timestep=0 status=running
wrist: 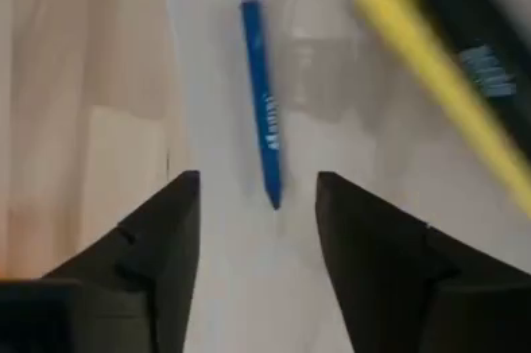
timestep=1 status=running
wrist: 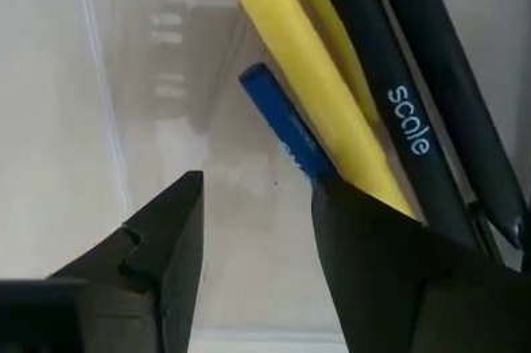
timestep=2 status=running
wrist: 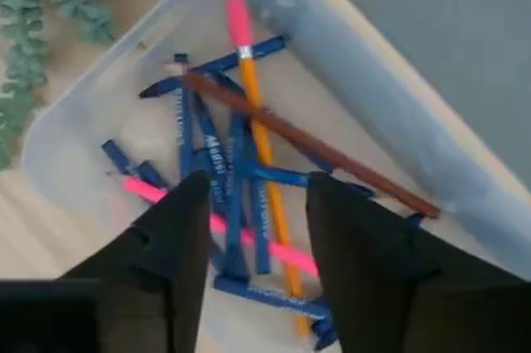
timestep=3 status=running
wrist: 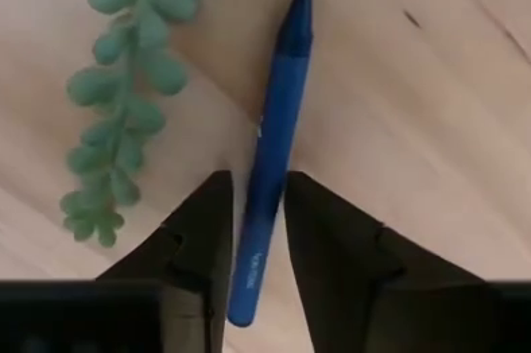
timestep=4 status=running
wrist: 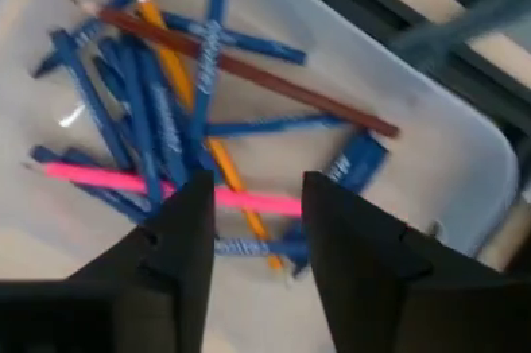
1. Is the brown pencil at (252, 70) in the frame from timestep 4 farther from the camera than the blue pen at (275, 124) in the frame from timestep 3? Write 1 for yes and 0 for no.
1
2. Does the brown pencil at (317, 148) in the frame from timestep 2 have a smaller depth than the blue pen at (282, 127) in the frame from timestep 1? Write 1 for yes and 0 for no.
0
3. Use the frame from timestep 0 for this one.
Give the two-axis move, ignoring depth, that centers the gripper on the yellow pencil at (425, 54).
right: 5.9 cm; up: 2.2 cm
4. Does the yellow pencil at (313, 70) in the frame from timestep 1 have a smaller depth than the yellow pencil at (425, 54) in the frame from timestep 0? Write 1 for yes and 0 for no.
1
